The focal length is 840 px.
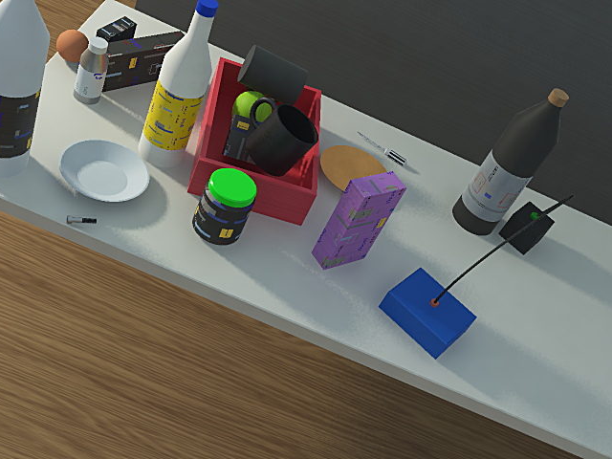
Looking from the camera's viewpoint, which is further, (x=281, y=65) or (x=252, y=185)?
(x=281, y=65)

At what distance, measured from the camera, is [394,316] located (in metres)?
1.335

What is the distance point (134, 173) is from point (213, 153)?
0.168m

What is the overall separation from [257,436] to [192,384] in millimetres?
184

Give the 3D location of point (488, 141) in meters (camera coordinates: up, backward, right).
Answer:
(0.214, -2.016, 0.441)

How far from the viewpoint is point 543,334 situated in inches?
57.12

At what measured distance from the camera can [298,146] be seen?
1.353 m

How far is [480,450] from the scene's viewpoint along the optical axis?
2017 millimetres

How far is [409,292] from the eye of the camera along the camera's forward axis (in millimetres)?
1339

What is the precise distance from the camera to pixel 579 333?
1487 millimetres

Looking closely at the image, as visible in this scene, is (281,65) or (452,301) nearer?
(452,301)

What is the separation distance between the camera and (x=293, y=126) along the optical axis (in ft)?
4.674

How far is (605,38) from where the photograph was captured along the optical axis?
5.882 ft

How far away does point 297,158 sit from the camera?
54.30 inches

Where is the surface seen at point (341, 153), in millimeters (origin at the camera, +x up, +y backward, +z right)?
(144, -1583, 68)

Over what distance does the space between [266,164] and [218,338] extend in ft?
2.324

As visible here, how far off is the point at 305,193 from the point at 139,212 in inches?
10.57

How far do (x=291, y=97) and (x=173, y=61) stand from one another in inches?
11.26

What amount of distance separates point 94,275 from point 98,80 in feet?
2.226

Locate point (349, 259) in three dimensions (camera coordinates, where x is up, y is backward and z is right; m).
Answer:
(-0.050, -1.389, 0.072)
